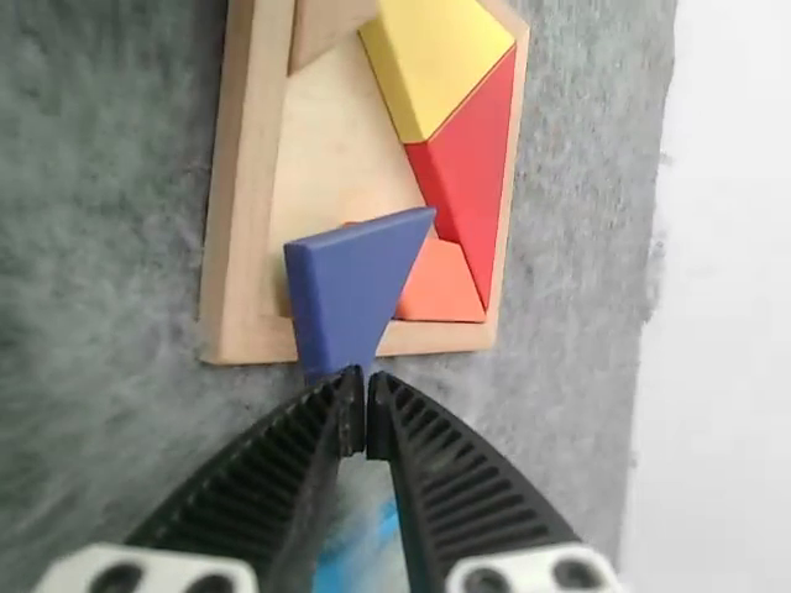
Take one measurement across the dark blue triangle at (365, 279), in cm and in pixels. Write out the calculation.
Actual size ≈ 3.3 cm
Edge pixels: (356, 222), (376, 348)
Size in pixels = √((376 − 356)² + (348 − 222)²) = 128 px
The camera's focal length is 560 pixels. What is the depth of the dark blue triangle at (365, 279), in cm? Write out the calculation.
Depth = focal length × actual size ÷ size in pixels = 560 × 3.3 ÷ 128 = 14.4 cm
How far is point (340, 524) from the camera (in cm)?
15.1
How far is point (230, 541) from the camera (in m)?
0.08
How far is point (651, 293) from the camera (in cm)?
42.3
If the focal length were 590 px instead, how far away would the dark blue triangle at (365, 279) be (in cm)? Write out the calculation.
Depth = focal length × actual size ÷ size in pixels = 590 × 3.3 ÷ 128 = 15.2 cm
